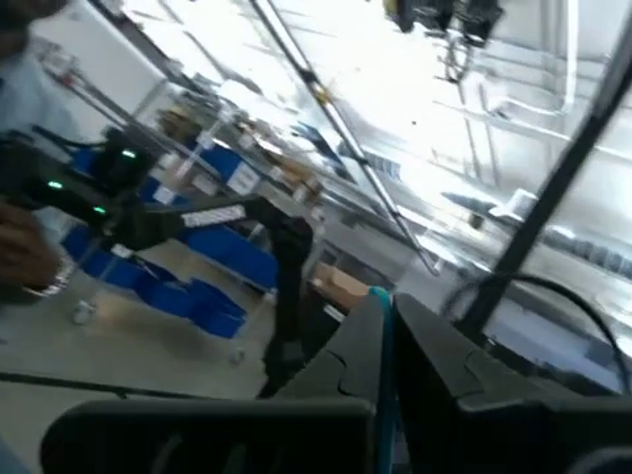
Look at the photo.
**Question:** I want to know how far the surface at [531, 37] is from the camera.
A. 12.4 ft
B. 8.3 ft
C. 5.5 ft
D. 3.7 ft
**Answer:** B

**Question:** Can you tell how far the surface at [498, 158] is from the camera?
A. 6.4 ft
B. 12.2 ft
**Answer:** B

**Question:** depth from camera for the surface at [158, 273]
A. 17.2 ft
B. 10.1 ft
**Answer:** B

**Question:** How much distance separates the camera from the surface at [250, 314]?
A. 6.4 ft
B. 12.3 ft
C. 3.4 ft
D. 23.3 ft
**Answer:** B

